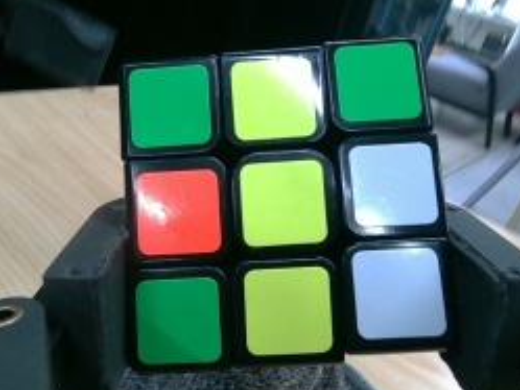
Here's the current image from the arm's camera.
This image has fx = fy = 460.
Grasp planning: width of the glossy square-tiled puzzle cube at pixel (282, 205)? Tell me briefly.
About 5.8 cm.

